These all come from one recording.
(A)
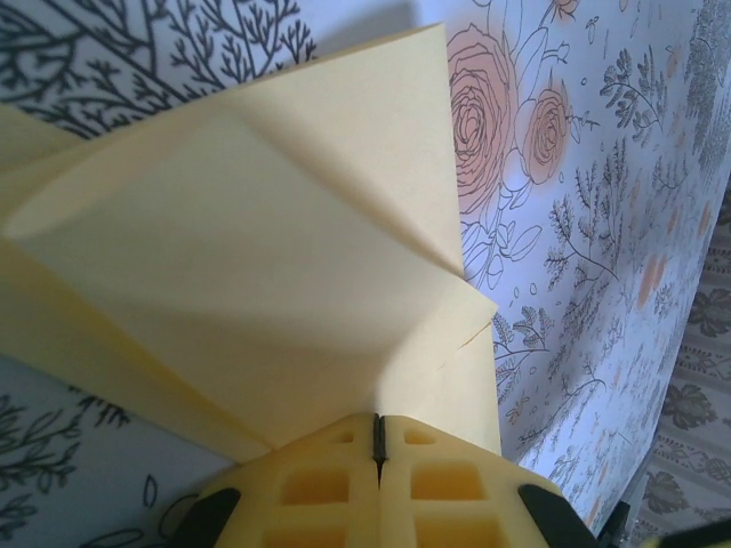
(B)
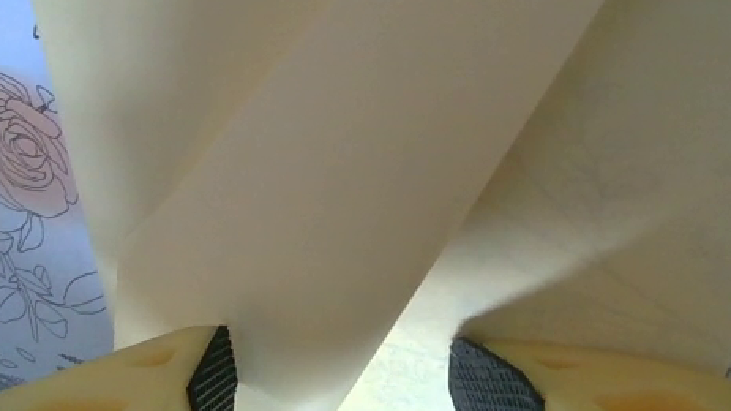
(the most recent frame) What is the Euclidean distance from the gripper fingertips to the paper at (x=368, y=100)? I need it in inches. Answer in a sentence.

I estimate 1.7 inches.

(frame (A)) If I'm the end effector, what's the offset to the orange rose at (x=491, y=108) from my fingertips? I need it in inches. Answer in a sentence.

You'd move 1.0 inches right, 2.4 inches up and 1.5 inches forward.

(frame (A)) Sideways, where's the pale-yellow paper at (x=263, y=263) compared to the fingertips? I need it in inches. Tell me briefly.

0.7 inches left.

